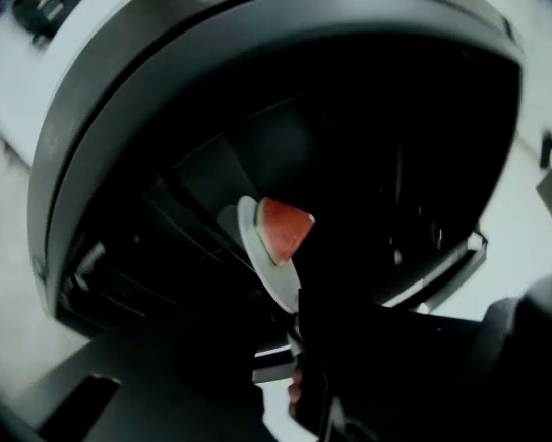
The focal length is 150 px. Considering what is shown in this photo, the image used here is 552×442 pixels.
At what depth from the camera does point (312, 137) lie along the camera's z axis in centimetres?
32.2

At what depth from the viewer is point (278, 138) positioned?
12.30 inches

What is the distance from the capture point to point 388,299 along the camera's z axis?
0.21m

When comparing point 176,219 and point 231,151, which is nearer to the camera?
point 231,151

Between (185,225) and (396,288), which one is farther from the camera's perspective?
(185,225)

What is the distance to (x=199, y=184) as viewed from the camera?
1.102 feet

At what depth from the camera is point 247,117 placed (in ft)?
0.89

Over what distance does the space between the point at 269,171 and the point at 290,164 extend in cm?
5.3

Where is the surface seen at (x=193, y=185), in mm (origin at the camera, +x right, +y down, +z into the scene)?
(-194, -82, 334)

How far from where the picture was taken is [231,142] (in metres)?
0.30

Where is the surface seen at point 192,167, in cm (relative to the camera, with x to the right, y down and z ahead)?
(-18.5, -11.7, 30.6)

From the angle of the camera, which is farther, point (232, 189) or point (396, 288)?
point (232, 189)

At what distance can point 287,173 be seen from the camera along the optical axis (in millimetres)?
372

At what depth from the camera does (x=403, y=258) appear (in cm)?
23.7

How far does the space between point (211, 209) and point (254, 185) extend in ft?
0.42

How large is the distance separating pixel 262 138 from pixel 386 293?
390 millimetres

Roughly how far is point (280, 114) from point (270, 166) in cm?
11.9
